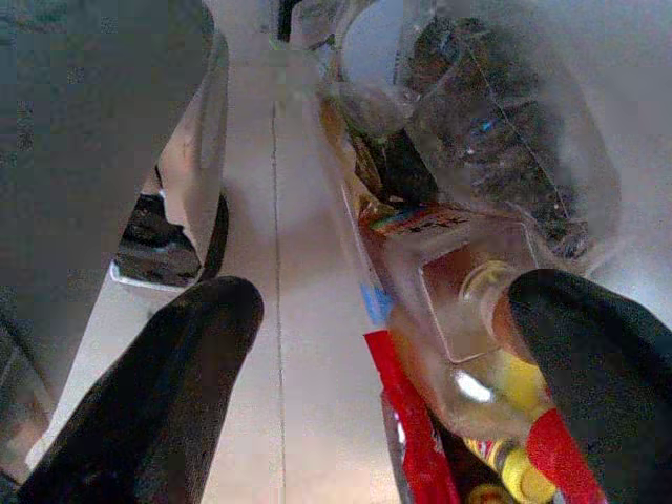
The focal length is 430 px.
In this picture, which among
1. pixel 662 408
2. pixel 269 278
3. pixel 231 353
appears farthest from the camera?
pixel 269 278

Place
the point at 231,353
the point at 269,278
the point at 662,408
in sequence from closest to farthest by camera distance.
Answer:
1. the point at 662,408
2. the point at 231,353
3. the point at 269,278

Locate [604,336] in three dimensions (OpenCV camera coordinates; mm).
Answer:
(47, 16, 73)

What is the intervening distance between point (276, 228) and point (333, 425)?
0.948ft

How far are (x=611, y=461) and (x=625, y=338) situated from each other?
0.021m

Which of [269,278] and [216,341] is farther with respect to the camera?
[269,278]

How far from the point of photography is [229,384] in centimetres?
8.9

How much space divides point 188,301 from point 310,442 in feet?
1.909

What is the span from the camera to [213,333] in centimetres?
7.6

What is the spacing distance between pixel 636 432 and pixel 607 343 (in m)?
0.014

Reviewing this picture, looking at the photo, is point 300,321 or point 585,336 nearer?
point 585,336

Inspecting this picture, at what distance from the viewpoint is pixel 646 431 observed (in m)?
0.064

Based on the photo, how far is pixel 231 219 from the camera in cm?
54.7

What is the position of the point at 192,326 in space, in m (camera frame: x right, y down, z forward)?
(-0.024, 0.013, 0.071)

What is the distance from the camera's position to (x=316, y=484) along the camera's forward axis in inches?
23.83

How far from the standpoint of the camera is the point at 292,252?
563 millimetres

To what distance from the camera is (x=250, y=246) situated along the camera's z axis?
554 mm

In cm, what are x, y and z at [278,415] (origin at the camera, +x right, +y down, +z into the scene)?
(-7.9, 23.2, 58.3)

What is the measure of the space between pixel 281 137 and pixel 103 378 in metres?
0.479

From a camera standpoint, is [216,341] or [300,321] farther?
[300,321]

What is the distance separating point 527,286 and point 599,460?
3.7 cm

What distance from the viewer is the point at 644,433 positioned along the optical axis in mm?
64

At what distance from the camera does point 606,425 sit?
72 millimetres
